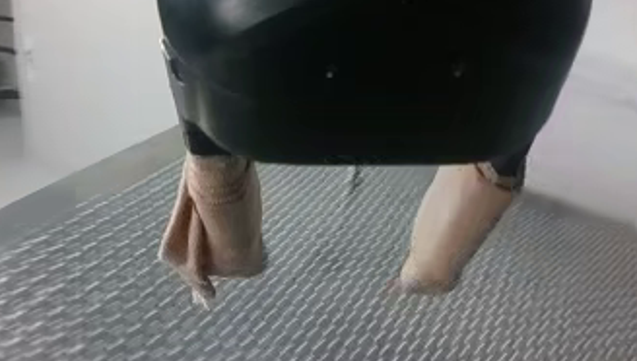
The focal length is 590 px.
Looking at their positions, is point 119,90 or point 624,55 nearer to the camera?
point 624,55

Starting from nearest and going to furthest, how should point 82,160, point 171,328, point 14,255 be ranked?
point 171,328
point 14,255
point 82,160

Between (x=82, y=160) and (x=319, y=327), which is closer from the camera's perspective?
(x=319, y=327)

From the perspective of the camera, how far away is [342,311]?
1.694 ft

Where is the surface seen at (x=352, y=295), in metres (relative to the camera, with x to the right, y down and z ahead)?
(0.031, 0.106, 0.537)

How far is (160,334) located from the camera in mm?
466

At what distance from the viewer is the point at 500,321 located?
54.3cm

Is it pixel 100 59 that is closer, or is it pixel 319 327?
pixel 319 327

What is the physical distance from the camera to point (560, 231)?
0.713 m

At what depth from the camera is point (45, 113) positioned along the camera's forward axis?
1.819m

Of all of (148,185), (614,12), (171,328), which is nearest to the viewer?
(171,328)

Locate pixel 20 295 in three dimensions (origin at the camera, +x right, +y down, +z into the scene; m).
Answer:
(-0.245, 0.095, 0.477)

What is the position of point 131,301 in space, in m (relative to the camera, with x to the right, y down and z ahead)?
(-0.159, 0.103, 0.494)

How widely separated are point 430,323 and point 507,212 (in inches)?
10.51

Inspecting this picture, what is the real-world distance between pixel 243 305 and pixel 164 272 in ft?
0.281

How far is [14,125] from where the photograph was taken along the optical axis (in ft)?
7.101

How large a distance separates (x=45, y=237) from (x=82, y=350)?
15.5 centimetres

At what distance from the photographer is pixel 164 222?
23.70 inches

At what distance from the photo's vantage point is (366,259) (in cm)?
59.3

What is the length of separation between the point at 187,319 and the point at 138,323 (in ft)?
0.128

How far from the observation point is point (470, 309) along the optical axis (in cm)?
55.0

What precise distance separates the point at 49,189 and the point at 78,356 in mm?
245

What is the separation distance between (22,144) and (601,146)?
1815 mm
